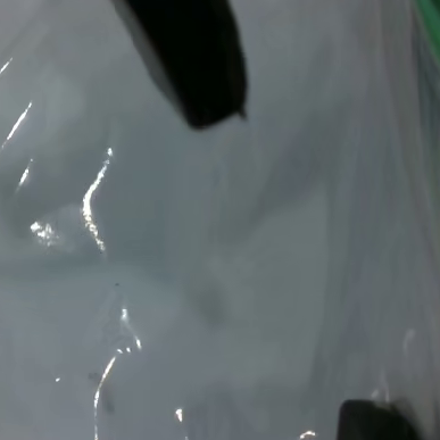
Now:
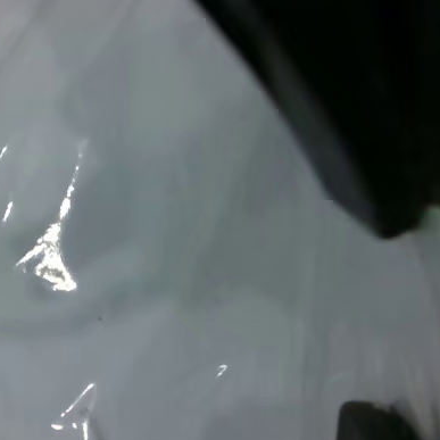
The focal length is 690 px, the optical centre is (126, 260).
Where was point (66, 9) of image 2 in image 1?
out of view
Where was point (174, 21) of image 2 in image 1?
out of view
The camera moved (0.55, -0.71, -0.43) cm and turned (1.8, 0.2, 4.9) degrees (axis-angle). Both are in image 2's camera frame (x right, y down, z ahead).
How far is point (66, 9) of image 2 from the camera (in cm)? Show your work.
Match in image 1: out of view, so can't triangulate
Depth ≈ 28.7 cm
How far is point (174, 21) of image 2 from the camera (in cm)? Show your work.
Match in image 1: out of view, so can't triangulate
Depth ≈ 27.9 cm
